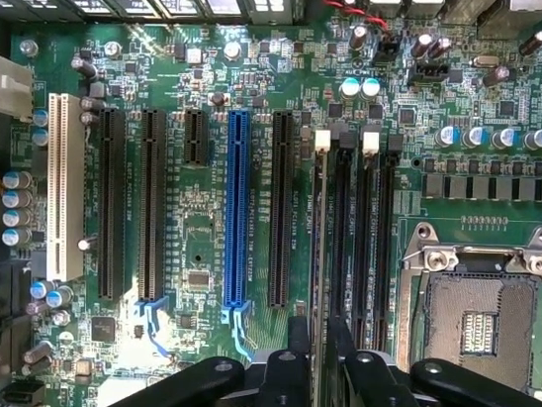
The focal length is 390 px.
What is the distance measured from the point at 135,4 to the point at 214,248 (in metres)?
0.116

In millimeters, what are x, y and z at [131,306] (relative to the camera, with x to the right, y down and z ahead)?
(-69, 51, 194)

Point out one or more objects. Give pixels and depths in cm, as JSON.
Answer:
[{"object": "ram", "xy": [318, 265], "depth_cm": 18.3}, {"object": "open processor socket", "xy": [481, 315], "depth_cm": 17.7}]

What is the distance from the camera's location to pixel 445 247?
0.176 meters

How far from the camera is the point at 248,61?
0.186 metres

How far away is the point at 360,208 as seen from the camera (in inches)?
7.07

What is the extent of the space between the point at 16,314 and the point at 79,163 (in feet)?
0.253

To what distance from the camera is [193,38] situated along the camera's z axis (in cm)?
18.8

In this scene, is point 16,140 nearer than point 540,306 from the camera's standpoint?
No

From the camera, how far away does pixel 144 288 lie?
0.183m

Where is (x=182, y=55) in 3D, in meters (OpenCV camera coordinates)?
(-0.042, -0.070, 0.188)

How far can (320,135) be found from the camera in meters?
0.167

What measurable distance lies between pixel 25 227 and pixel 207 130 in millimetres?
102

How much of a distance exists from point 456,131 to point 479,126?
1.5cm

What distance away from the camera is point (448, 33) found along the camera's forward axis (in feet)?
0.581

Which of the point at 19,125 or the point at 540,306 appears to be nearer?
the point at 540,306

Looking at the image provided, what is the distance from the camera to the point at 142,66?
191 mm
